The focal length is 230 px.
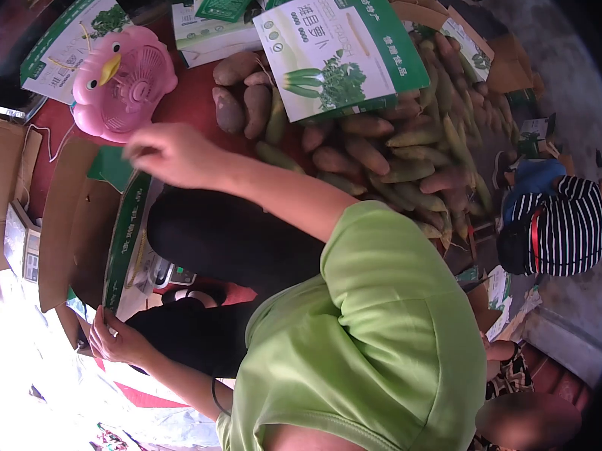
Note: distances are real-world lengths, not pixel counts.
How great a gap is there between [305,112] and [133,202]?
0.41 meters

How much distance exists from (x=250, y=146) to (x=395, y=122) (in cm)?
45.3

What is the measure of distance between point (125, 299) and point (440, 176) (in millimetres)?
853

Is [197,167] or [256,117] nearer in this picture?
[197,167]

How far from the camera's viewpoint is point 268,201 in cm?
27.1

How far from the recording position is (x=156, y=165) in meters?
0.21

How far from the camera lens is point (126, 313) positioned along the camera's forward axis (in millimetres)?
346

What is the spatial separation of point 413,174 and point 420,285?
1.773 feet

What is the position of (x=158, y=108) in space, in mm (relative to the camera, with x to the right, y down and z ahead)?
(-456, -388, 576)

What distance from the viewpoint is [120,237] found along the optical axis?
0.839 feet

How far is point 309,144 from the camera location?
660 mm

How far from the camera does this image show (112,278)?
260 mm

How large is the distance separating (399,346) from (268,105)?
2.213 feet

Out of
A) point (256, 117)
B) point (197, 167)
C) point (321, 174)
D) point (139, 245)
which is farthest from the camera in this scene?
point (321, 174)

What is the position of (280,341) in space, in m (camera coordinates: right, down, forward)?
(-0.020, 0.128, 0.231)

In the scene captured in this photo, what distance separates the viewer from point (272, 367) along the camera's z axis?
0.755ft

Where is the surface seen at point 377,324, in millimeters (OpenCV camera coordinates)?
(61, 77, 161)

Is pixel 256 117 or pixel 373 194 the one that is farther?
pixel 373 194

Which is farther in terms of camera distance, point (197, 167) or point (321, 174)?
point (321, 174)

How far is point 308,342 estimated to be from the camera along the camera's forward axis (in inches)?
8.00

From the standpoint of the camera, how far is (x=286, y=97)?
0.49 meters

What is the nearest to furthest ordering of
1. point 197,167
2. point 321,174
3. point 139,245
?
point 197,167
point 139,245
point 321,174

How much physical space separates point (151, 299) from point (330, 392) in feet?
2.60
